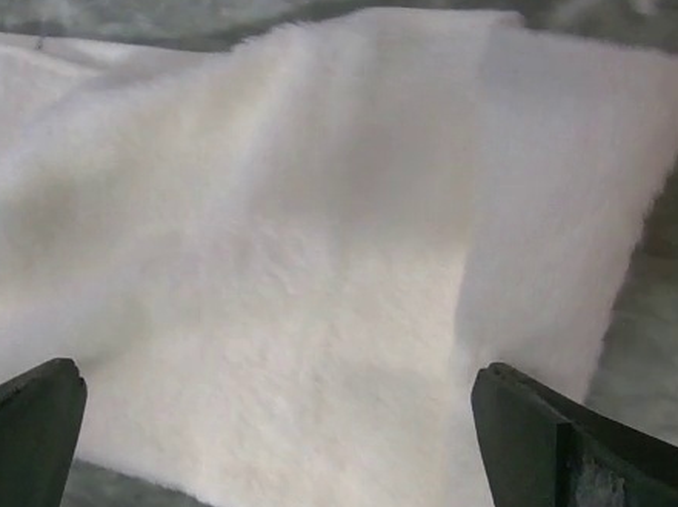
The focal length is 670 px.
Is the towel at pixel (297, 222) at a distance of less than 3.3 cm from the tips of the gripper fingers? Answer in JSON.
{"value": false}
